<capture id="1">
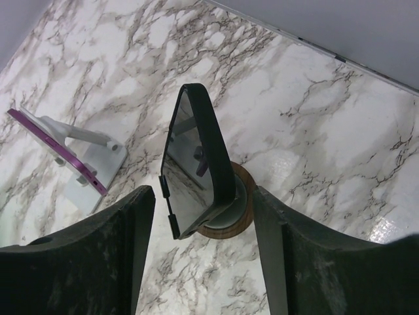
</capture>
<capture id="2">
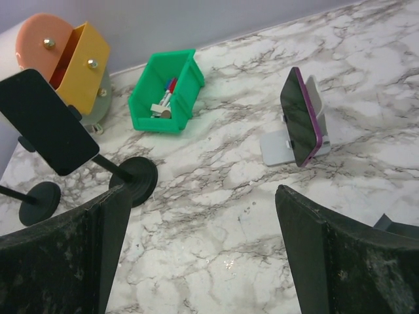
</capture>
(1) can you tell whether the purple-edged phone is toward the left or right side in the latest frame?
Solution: Right
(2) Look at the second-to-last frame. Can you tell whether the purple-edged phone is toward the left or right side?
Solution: Left
